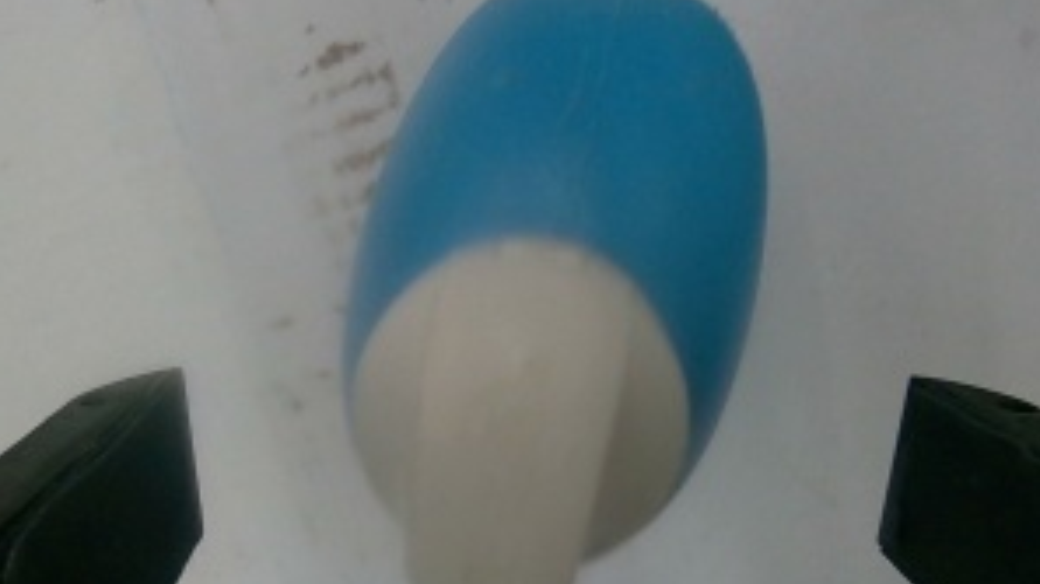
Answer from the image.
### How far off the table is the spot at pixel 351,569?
approx. 0 mm

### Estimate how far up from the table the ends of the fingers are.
approx. 151 mm

